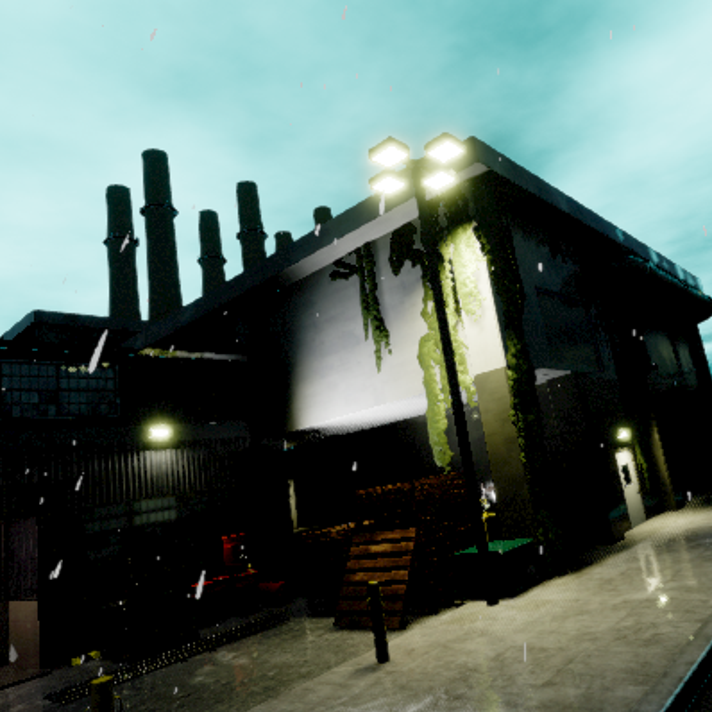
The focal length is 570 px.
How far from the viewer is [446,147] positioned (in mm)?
12536

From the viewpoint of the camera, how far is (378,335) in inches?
670

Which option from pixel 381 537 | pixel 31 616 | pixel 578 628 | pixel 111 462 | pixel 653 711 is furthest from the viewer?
pixel 111 462

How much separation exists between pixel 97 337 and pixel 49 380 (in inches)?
953

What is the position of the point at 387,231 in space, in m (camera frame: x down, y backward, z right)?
(-3.74, -17.08, 1.04)

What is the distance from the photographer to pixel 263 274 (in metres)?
19.8

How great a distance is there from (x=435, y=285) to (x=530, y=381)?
358cm

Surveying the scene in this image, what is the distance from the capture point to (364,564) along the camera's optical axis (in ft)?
42.0

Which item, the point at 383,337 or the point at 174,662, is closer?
the point at 174,662

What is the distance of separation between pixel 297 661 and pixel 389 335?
8.90 meters

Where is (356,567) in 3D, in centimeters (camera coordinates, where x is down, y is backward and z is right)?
(468, -1290, 12)

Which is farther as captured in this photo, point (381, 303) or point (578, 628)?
point (381, 303)

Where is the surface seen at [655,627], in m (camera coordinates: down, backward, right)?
(3.97, -7.87, 4.41)

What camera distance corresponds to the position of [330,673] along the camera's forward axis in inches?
357

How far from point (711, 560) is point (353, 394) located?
10.5 metres

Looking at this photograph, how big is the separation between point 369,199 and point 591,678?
42.9 ft

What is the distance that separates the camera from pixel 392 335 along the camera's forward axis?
16775mm

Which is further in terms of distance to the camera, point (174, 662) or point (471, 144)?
point (471, 144)

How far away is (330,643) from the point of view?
37.8 ft

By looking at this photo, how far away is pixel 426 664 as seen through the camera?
334 inches

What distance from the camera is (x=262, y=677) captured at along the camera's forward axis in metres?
10.2

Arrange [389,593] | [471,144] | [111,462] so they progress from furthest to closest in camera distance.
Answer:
[111,462] > [471,144] > [389,593]

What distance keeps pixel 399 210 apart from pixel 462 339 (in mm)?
4017
